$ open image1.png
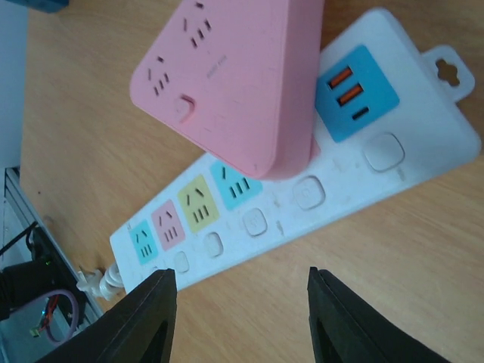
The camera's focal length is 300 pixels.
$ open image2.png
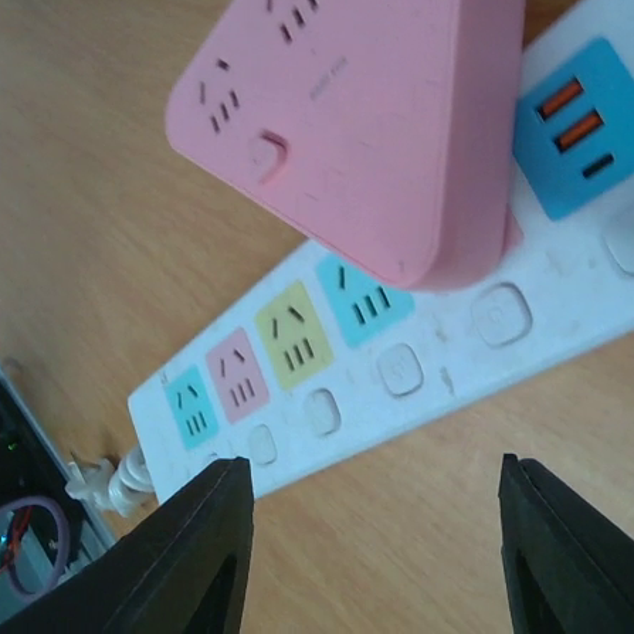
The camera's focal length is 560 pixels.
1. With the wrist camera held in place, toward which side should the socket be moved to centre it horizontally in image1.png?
Left
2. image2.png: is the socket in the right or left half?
Right
